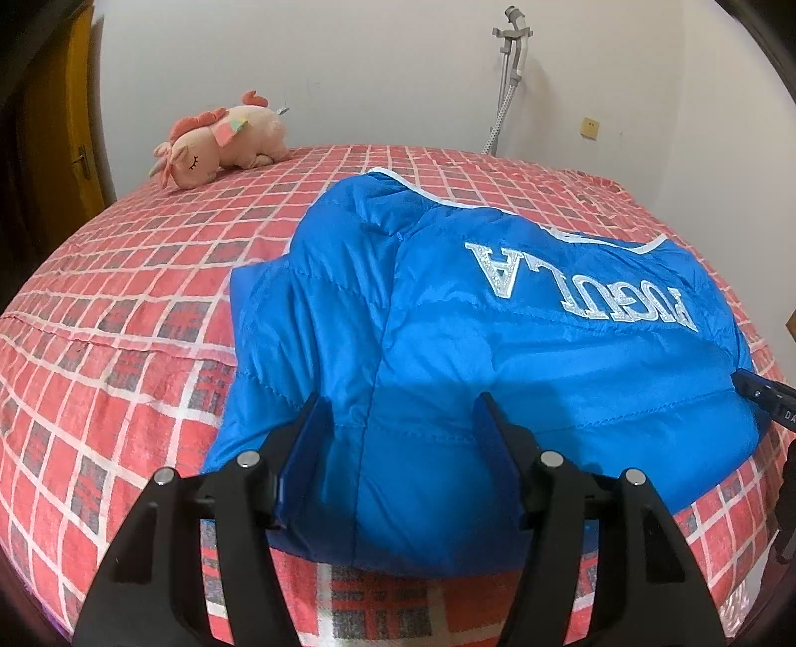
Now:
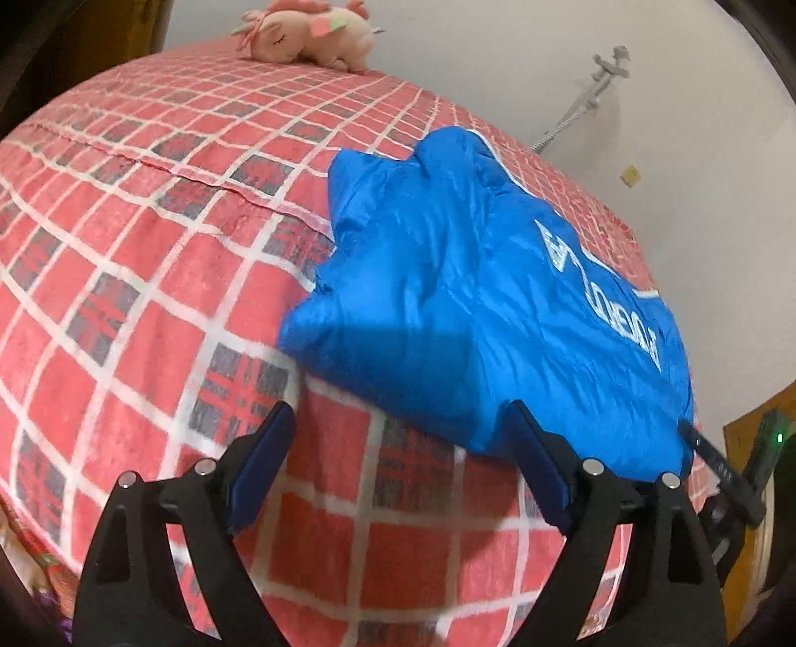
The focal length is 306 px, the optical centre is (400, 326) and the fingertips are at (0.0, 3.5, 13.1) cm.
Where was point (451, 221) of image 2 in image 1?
[337, 324]
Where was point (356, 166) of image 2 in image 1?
[245, 286]
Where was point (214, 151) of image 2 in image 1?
[144, 311]
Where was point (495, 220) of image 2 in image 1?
[403, 279]
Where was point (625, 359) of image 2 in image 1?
[643, 358]
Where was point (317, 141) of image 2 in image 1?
[234, 260]
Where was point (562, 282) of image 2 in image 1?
[515, 312]
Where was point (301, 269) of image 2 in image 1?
[221, 417]
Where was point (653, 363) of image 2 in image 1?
[685, 331]
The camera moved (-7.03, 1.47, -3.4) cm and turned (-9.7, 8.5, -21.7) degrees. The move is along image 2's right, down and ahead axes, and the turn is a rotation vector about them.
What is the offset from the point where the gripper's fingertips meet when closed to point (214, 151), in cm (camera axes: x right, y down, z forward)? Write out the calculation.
In image 1: (144, 311)
Lens distortion: too large to triangulate
Depth ≈ 18.5 cm
Right of the camera ≈ -15.3 cm
Down from the camera ≈ -14.4 cm
Offset = (right, down, depth) - fingertips = (-15.3, -14.4, 18.5) - (0.0, 3.5, 13.1) = (-15.3, -17.9, 5.4) cm
Between the fingers? no
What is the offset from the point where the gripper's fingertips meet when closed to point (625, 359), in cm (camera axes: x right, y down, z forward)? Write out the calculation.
In image 1: (643, 358)
Lens distortion: too large to triangulate
Depth ≈ 18.7 cm
Right of the camera ≈ 17.2 cm
Down from the camera ≈ 2.5 cm
Offset = (right, down, depth) - fingertips = (17.2, 2.5, 18.7) - (0.0, 3.5, 13.1) = (17.2, -1.0, 5.6) cm
Between the fingers? no
